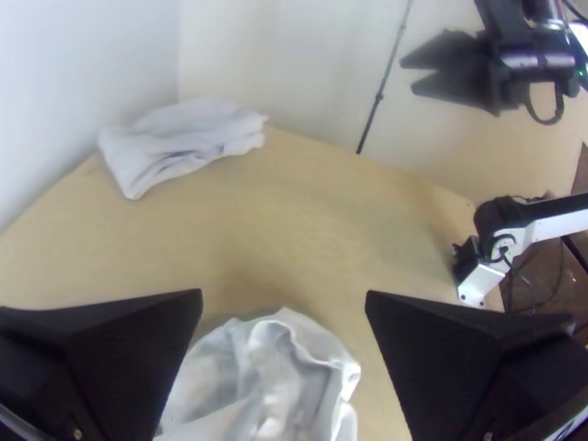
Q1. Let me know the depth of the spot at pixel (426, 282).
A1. Roughly 35.8 centimeters.

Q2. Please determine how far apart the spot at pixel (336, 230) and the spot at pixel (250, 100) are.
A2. Roughly 87.1 centimeters.

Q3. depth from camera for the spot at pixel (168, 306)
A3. Roughly 7.8 centimeters.

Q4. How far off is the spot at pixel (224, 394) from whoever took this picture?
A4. Roughly 20.7 centimeters.

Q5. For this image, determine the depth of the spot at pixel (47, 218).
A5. Roughly 29.1 centimeters.

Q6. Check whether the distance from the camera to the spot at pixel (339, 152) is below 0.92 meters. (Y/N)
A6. Y.

